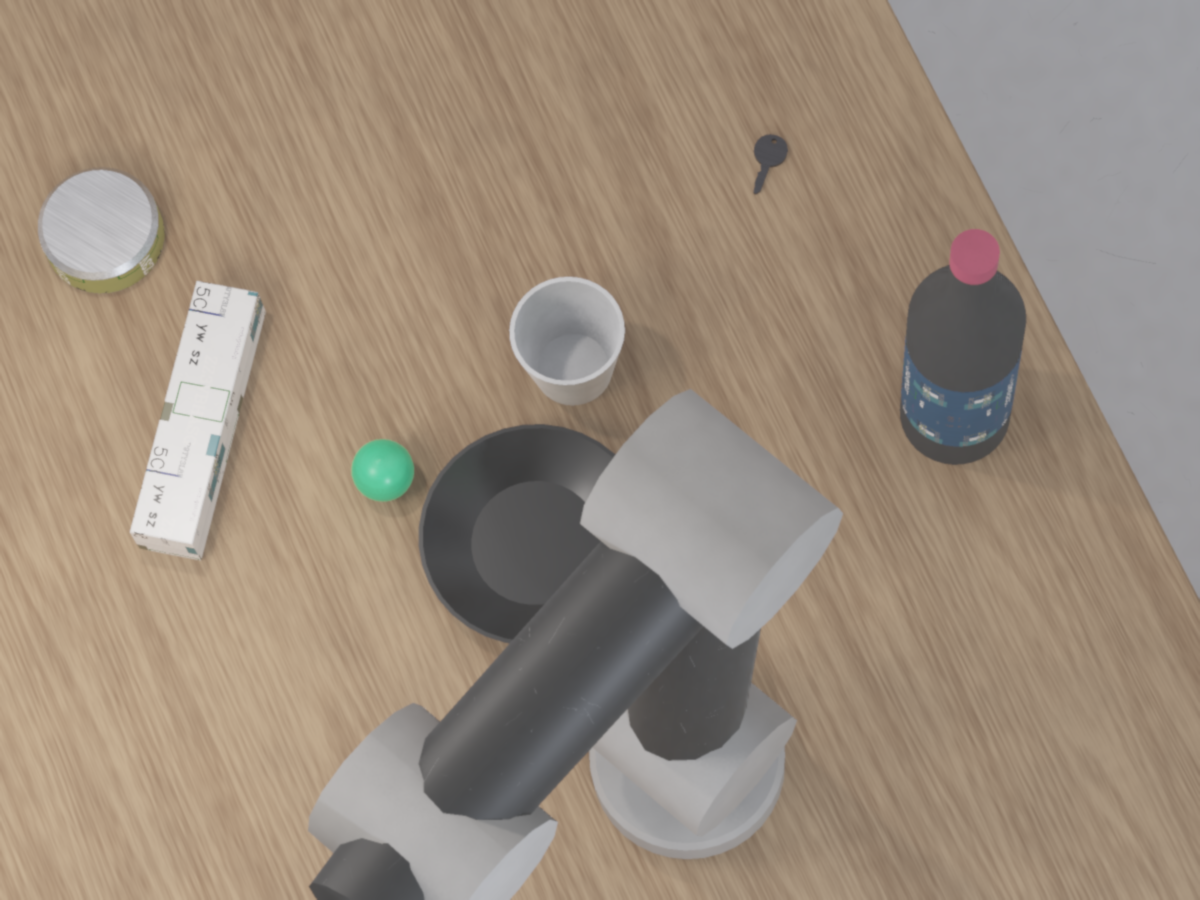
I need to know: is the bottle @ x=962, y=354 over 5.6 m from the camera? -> no
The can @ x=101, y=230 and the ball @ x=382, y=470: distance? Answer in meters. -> 0.27
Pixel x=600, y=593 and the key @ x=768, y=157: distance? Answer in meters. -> 0.64
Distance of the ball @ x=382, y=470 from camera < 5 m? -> yes
